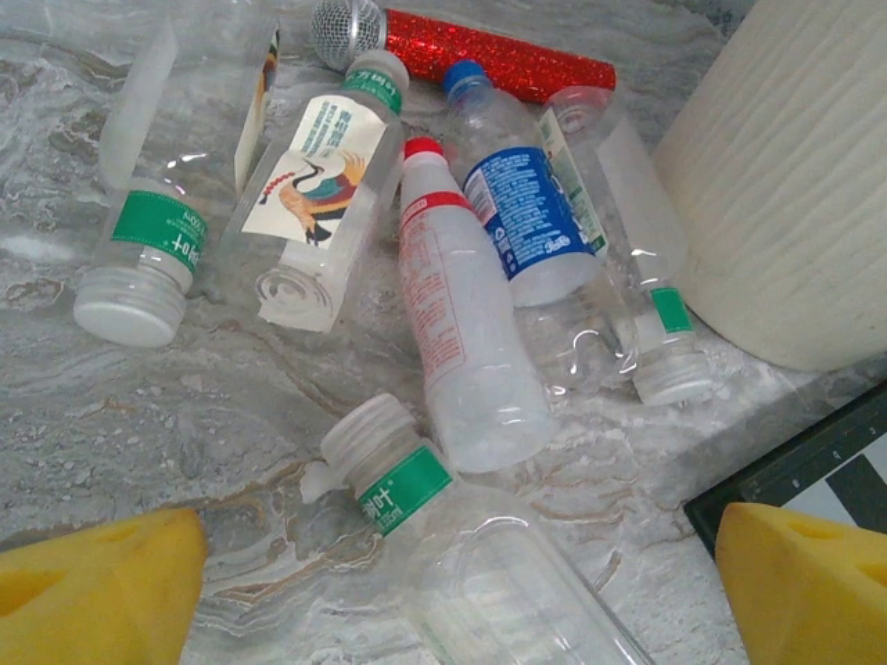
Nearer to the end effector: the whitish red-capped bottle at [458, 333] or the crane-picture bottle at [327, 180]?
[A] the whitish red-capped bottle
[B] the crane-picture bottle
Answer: [A] the whitish red-capped bottle
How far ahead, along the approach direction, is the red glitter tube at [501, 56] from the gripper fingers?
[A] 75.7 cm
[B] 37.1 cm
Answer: [B] 37.1 cm
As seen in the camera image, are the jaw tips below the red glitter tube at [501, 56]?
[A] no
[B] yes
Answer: [B] yes
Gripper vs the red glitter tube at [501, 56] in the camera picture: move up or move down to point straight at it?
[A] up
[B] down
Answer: [A] up
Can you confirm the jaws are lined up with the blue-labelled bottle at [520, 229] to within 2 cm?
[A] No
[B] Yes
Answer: [A] No
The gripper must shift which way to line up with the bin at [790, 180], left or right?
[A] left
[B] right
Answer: [B] right
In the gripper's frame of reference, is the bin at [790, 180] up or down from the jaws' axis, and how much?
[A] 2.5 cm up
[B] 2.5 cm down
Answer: [A] 2.5 cm up
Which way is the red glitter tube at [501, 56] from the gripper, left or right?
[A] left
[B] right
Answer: [B] right
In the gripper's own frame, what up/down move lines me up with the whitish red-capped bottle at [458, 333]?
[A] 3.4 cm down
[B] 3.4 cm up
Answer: [A] 3.4 cm down
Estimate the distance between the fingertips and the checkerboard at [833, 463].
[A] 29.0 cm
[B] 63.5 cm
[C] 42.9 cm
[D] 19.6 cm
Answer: [A] 29.0 cm
